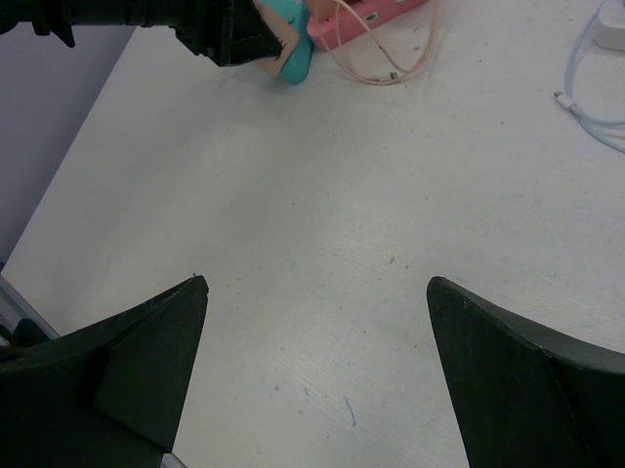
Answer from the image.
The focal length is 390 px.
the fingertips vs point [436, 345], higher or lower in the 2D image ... Higher
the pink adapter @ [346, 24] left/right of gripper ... Right
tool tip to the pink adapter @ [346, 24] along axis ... 14.9 in
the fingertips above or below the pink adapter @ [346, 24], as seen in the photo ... Below
